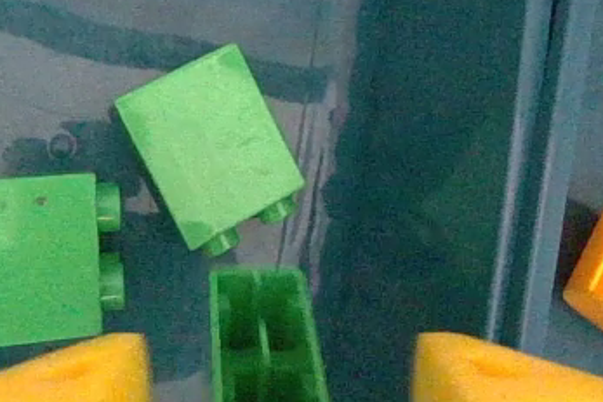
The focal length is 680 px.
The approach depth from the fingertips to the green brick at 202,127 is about 0.07 m.
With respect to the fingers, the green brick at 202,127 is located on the left.
